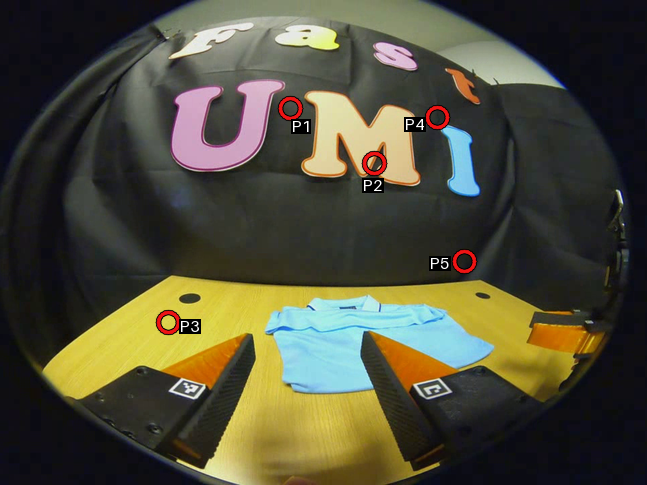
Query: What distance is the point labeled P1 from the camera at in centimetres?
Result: 46.8
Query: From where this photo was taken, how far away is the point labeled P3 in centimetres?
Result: 30.4
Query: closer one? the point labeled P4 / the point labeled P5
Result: point labeled P4
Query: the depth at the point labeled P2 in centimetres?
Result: 52.3
